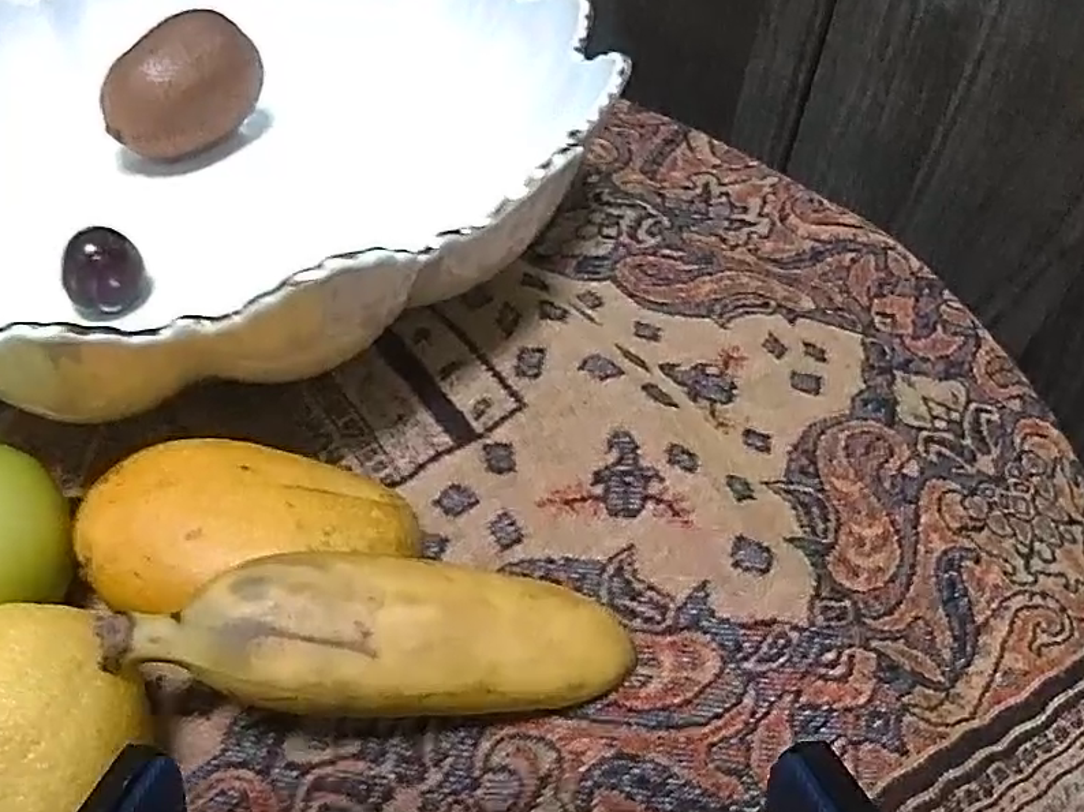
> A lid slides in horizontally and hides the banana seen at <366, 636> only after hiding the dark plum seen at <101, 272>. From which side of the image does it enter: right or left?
left
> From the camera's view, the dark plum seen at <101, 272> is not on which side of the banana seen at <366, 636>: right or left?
right
